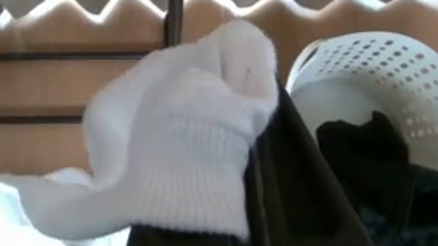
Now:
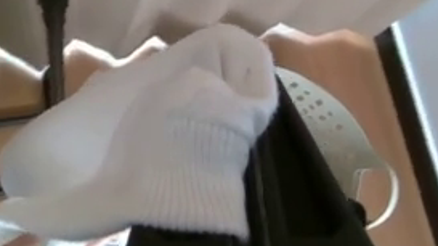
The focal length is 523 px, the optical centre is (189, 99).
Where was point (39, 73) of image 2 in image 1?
[162, 13]
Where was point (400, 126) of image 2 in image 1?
out of view
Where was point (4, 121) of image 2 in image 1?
[123, 54]
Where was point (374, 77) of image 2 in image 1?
out of view
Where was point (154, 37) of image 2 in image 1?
out of view
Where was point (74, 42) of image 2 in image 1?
out of view
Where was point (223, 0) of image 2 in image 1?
out of view
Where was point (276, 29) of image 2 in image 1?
out of view
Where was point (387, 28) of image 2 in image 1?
out of view
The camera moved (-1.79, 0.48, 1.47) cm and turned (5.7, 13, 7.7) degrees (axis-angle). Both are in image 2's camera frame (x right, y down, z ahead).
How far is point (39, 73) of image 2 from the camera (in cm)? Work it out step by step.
Match in image 1: (162, 13)
Lens distortion: small
With the camera's turn undone = (162, 13) rotated by (-5.7, -13, -7.7) degrees = (32, 76)
Shift in x = 32 - 39 = -7 px, too small to triangulate
Estimated depth ≈ 134.2 cm
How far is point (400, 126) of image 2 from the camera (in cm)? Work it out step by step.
Match in image 1: out of view, so can't triangulate
Estimated depth ≈ 154.8 cm
